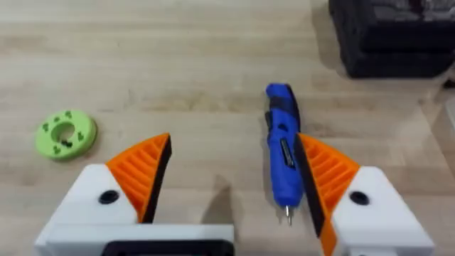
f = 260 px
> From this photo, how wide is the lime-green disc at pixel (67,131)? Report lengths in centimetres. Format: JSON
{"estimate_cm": 9.2}
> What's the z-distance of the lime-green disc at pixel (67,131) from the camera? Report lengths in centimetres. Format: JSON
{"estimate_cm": 44.1}
